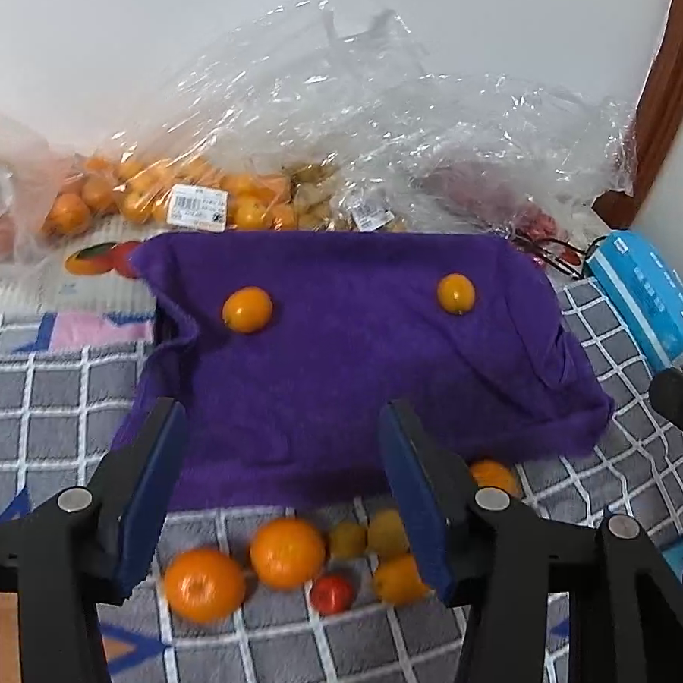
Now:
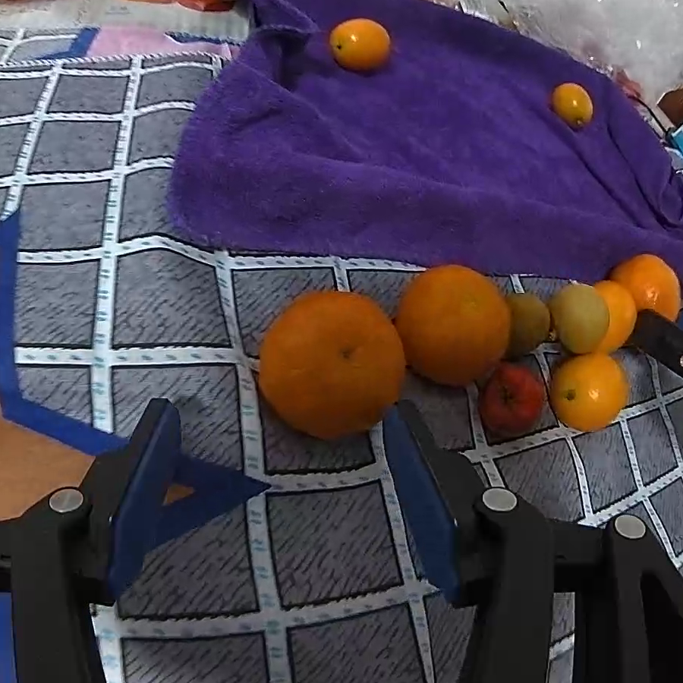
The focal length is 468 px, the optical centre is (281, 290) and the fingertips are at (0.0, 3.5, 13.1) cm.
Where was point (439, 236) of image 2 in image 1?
[283, 493]
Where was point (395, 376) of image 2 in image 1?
[234, 595]
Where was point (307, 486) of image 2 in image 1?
[199, 643]
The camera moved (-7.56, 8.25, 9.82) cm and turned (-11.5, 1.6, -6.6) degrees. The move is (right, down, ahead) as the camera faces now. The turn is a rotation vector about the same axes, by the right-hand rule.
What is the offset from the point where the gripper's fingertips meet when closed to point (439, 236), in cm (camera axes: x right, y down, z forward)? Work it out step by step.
Match in image 1: (283, 493)
Lens distortion: significant, but it mostly cancels in the depth
Without the rotation = (283, 493) rotated by (11.5, -1.6, 6.6) degrees = (253, 388)
Shift in x = 253 - 439 = -186 px
Pixels from centre = 253 - 281 = -28 px
Depth = (focal length × move right - pixels from centre × move ahead) / shift = (468 × (-7.56) - (-28) × 9.82) / (-186) = (-3538.08 - (-274.96)) / (-186) = -3263.12 / (-186) = 17.5 cm
Right of the camera ≈ 6.1 cm
Down from the camera ≈ -2.1 cm
Offset = (right, down, depth) - fingertips = (6.1, -2.1, 17.5) - (0.0, 3.5, 13.1) = (6.1, -5.6, 4.4) cm
Would closing now pinch that exact spot? no
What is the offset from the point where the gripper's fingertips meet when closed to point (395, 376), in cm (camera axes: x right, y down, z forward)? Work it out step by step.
Match in image 1: (234, 595)
Lens distortion: too large to triangulate
Depth ≈ 12.4 cm
Right of the camera = (x - centre x) × depth / focal length = (395 - 281) × 12.4 / 468 = 3.0 cm
Down from the camera = (y - centre y) × depth / focal length = (376 - 290) × 12.4 / 468 = 2.3 cm
Offset = (right, down, depth) - fingertips = (3.0, 2.3, 12.4) - (0.0, 3.5, 13.1) = (3.0, -1.2, -0.7) cm
Would closing now pinch that exact spot? maybe
